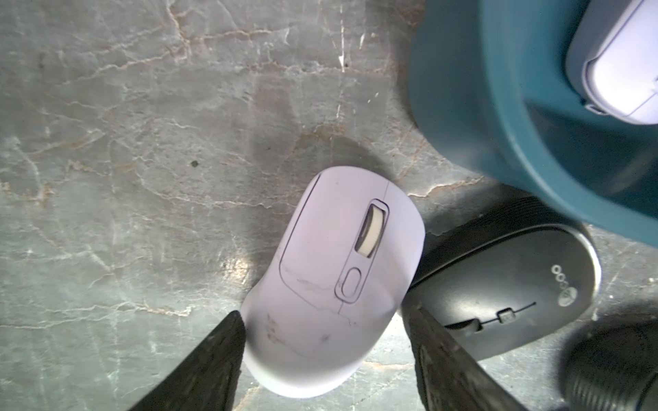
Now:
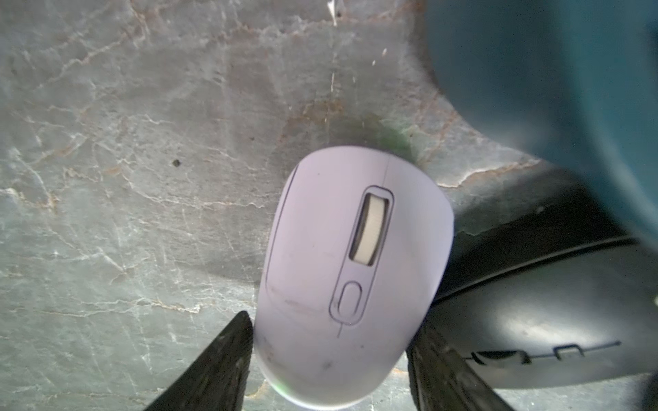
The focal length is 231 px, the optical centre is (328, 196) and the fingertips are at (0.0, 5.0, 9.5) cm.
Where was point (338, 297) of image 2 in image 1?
[343, 279]
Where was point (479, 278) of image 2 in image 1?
[442, 264]
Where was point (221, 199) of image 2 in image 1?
[232, 199]
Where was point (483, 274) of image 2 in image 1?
[445, 261]
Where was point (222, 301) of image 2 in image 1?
[216, 302]
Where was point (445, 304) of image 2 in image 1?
[419, 287]
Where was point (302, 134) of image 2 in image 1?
[311, 147]
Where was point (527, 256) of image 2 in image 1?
[474, 244]
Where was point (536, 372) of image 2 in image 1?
[486, 336]
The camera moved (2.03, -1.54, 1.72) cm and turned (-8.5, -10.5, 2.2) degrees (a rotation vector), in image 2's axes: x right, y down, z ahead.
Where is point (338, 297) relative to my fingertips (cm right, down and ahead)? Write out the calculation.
Match in image 1: (343, 279)
Lens distortion: small
Corrected for the turn = (343, 279) rotated by (8.5, 10.5, -2.2) degrees = (388, 242)
Shift in y = 242 - 297 = -55 px
Pixels from centre = 242 - 196 = 46 px
Depth = (focal length * move down - pixels from centre * move ahead) / shift = (231 * (-1.54) - 46 * 1.72) / (-55) = (-355.74 - 79.12) / (-55) = -434.86 / (-55) = 7.9 cm
Right of the camera: about 0.4 cm
Down from the camera: about 3.2 cm
From the fingertips = (right, down, depth) - fingertips = (0.4, 3.2, 7.9) - (0.0, 5.0, 9.5) = (0.4, -1.8, -1.6) cm
Is that point where the fingertips would close? no
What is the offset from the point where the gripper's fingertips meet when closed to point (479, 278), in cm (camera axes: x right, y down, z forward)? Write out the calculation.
Match in image 1: (442, 264)
Lens distortion: small
Corrected for the turn = (442, 264) rotated by (8.5, 10.5, -2.2) degrees = (498, 228)
Shift in y = 228 - 278 = -50 px
Pixels from centre = 228 - 196 = 32 px
Depth = (focal length * move down - pixels from centre * move ahead) / shift = (231 * (-1.54) - 32 * 1.72) / (-50) = (-355.74 - 55.04) / (-50) = -410.78 / (-50) = 8.2 cm
Right of the camera: about 5.4 cm
Down from the camera: about 2.7 cm
From the fingertips = (right, down, depth) - fingertips = (5.4, 2.7, 8.2) - (0.0, 5.0, 9.5) = (5.4, -2.3, -1.3) cm
Is that point where the fingertips would close? no
